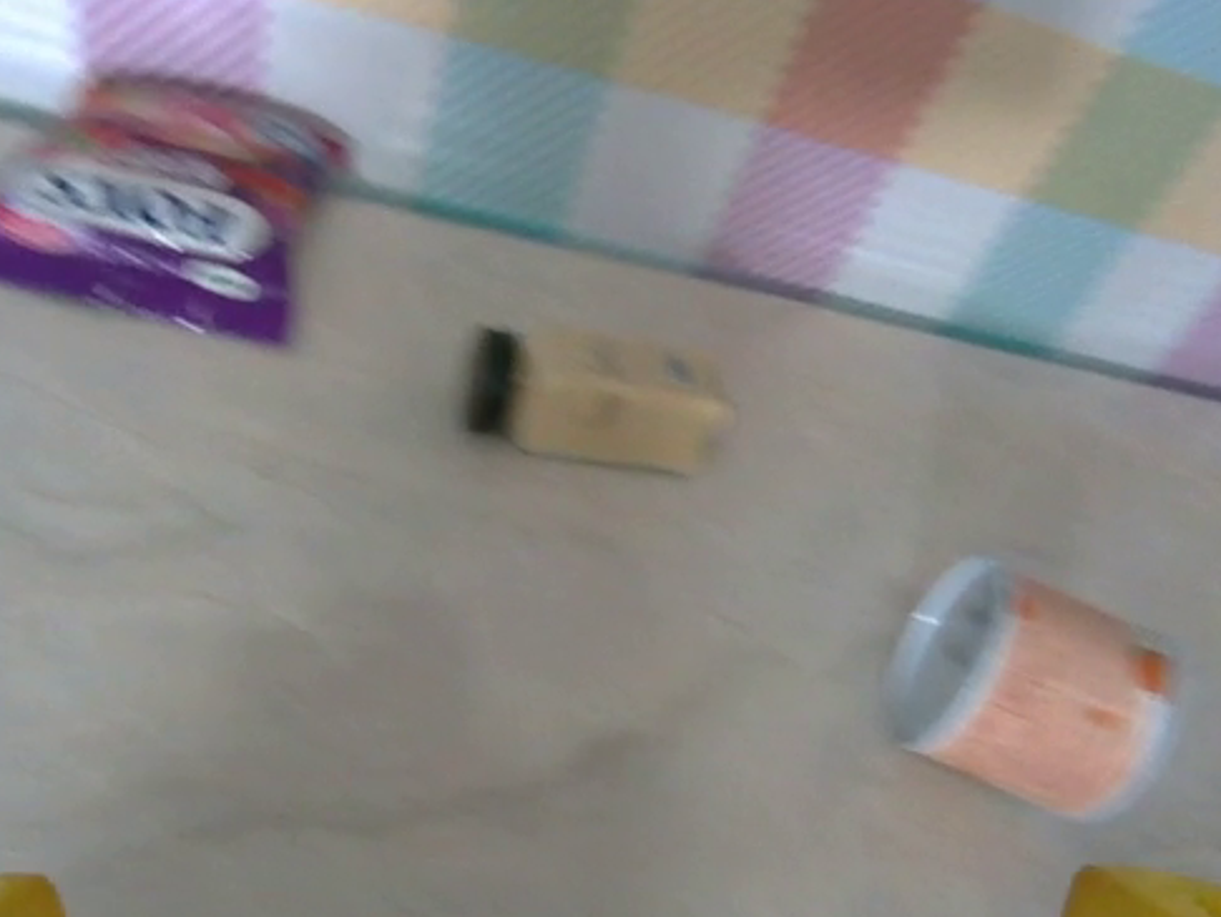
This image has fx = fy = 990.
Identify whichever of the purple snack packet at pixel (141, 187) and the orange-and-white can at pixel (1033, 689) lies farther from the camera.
The purple snack packet
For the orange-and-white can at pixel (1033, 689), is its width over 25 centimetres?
No
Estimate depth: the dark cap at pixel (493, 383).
39.5 centimetres
